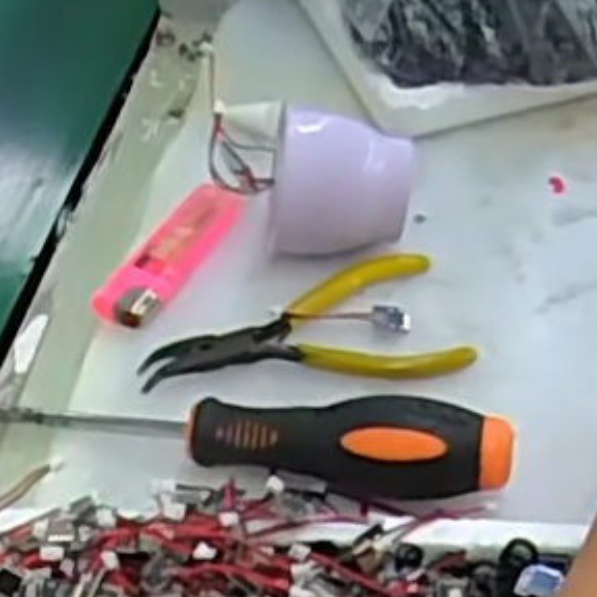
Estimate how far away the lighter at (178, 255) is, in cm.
46.0
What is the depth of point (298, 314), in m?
0.429
